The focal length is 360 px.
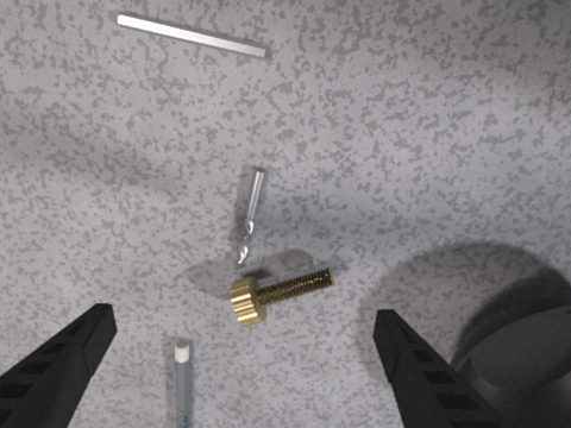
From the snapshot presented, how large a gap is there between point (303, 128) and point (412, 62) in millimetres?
60

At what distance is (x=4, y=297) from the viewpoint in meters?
0.24

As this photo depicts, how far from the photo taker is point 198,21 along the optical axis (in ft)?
0.57

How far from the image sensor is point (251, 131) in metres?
0.19

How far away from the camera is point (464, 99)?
0.610 ft

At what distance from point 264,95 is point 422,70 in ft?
0.26

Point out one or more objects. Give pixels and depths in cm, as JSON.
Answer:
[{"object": "pencil", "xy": [182, 383], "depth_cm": 26.2}, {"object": "bolt", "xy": [257, 297], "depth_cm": 21.7}]

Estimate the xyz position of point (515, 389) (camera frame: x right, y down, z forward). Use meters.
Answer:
(0.160, 0.122, 0.261)

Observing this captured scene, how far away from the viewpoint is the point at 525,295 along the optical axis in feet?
0.77

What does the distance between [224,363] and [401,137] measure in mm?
198

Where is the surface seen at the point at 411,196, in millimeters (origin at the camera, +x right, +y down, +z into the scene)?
(70, -10, 208)

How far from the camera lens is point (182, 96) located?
0.613ft

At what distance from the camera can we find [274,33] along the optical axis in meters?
0.17

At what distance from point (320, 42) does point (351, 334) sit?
0.603 feet

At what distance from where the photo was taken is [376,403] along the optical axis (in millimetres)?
278

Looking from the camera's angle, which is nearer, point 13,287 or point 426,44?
point 426,44
